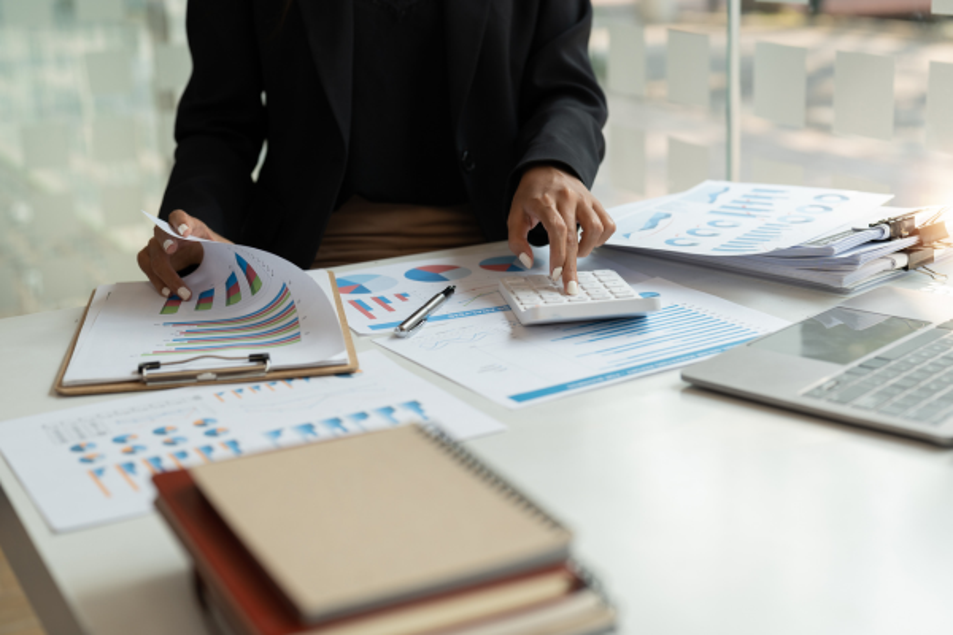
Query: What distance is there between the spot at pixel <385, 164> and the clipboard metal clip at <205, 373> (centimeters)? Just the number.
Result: 59.1
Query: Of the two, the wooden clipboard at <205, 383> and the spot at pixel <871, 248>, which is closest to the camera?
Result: wooden clipboard at <205, 383>
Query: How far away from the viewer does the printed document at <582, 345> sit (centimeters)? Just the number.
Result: 108.5
